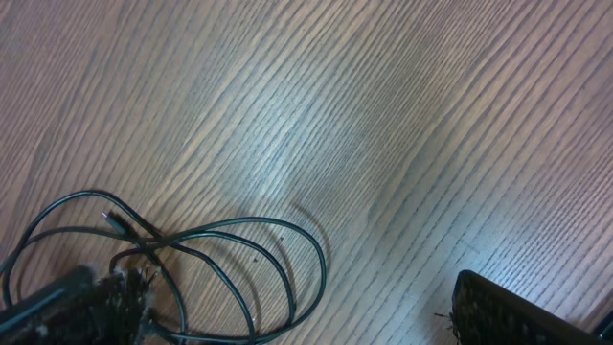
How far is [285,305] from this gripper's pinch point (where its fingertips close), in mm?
200

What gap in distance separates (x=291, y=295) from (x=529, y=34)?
0.943 ft

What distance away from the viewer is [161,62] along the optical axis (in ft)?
0.899

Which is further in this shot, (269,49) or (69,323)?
(269,49)

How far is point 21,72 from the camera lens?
0.952 ft

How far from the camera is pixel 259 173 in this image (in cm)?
27.1

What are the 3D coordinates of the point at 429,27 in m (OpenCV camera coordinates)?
(0.101, -0.116, 0.248)

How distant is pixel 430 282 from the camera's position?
0.261m

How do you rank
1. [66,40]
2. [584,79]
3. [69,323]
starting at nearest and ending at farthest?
[69,323] → [584,79] → [66,40]

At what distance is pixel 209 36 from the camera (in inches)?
10.55

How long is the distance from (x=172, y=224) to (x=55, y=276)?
135 mm

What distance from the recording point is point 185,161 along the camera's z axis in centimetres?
27.7

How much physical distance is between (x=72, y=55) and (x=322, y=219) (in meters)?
0.274

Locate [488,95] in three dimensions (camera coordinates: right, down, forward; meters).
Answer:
(0.147, -0.060, 0.247)

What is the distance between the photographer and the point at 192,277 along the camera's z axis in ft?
0.930

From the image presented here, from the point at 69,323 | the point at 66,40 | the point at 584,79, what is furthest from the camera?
the point at 66,40

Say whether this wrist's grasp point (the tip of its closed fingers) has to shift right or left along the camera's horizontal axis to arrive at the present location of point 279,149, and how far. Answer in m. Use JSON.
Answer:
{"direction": "left", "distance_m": 0.021}

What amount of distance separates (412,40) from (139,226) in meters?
0.289

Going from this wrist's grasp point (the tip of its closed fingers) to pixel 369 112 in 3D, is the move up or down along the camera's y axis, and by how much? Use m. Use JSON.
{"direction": "up", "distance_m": 0.083}

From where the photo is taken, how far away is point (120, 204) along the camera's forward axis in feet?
0.934

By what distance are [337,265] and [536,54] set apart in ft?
0.765

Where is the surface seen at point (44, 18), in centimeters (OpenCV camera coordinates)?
(-23.9, -14.0, 28.4)

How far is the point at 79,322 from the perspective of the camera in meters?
0.066

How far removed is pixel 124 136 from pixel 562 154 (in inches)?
14.63

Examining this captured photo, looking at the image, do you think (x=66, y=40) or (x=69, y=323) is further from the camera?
(x=66, y=40)

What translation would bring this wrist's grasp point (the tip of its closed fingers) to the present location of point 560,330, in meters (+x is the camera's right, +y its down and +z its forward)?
(0.049, -0.004, -0.036)

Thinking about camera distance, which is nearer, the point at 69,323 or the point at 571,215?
the point at 69,323
